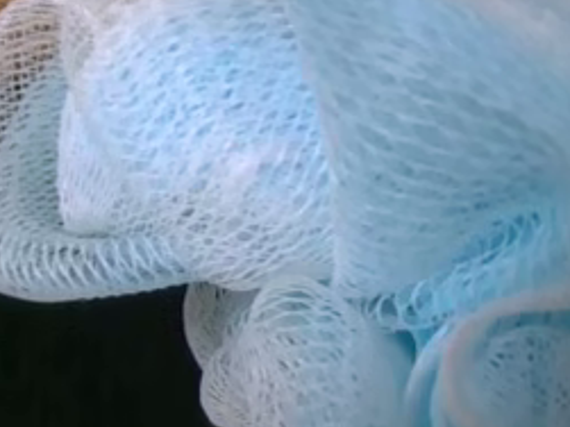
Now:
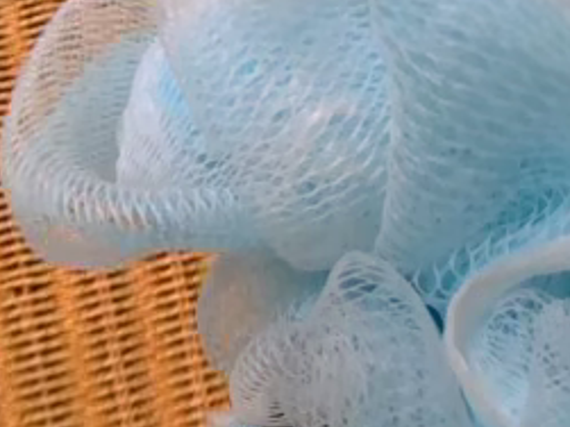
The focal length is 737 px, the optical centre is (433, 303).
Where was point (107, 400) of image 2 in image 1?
out of view
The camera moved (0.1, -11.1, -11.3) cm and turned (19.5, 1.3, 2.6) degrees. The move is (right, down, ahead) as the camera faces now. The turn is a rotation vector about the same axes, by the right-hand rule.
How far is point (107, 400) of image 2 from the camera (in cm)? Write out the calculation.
Match in image 1: out of view, so can't triangulate
Estimated depth ≈ 27.6 cm
